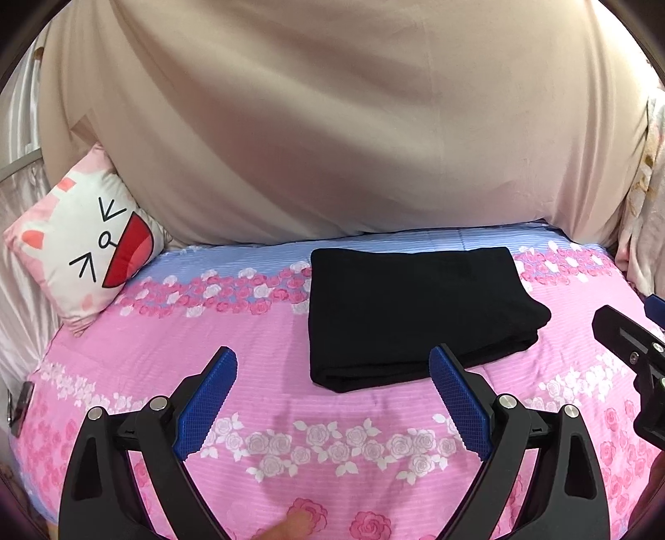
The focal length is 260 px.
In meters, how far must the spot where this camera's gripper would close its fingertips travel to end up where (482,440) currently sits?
0.089

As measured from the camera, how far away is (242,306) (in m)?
0.393

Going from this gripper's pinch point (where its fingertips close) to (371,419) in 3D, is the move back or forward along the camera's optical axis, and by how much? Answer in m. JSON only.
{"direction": "forward", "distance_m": 0.096}

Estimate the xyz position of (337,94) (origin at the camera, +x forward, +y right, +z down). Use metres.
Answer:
(0.282, 0.008, -0.251)

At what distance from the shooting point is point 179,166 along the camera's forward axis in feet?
1.281

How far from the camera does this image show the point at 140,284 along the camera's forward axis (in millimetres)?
476

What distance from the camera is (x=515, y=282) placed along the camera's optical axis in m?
0.298

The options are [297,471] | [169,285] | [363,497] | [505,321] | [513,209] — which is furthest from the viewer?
[169,285]

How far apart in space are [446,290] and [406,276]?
0.059 m

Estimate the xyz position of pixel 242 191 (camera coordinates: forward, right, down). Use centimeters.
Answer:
(43.4, -16.4, -16.1)

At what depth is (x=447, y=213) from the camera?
41.9 cm

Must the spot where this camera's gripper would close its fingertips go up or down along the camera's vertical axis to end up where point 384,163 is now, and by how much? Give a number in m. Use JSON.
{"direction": "up", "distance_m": 0.205}

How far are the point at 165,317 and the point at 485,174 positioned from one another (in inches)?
23.61

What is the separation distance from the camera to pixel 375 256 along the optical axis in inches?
15.03

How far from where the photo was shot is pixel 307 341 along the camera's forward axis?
12.73 inches

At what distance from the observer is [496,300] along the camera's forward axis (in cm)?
28.2

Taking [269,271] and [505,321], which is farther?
[269,271]

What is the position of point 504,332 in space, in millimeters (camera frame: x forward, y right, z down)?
(238, 196, 61)

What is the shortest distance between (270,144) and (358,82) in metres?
0.161

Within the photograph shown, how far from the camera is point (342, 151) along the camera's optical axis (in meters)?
0.337

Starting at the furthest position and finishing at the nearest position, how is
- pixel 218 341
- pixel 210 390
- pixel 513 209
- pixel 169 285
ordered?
1. pixel 169 285
2. pixel 513 209
3. pixel 218 341
4. pixel 210 390

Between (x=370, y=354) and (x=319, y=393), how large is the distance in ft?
0.231

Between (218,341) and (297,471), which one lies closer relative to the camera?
(297,471)

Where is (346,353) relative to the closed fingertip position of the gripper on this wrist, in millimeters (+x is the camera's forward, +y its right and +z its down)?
(130, 16, 43)

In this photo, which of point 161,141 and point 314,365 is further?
point 161,141

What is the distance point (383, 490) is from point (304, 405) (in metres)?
0.123

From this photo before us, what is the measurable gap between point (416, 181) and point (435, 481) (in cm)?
39.3
